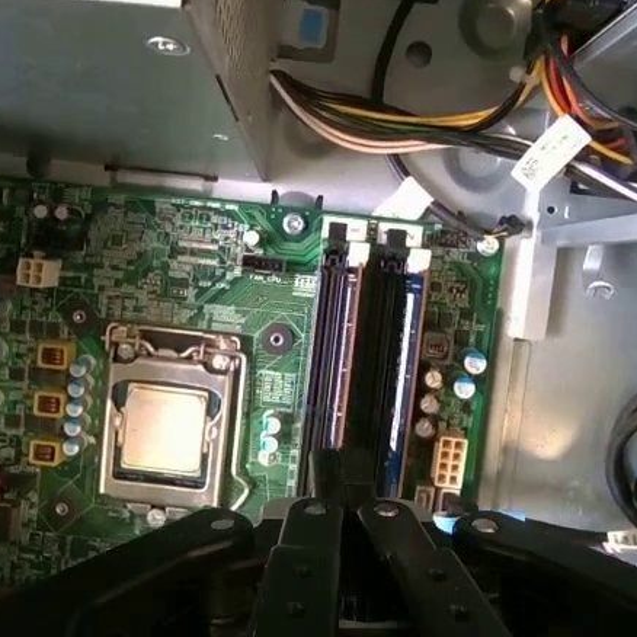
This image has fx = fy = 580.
Question: Please estimate the real-world length of the CPU socket at column 178, row 381, taking its longest visible dimension. (Unit: centimeters)
Answer: 7 cm

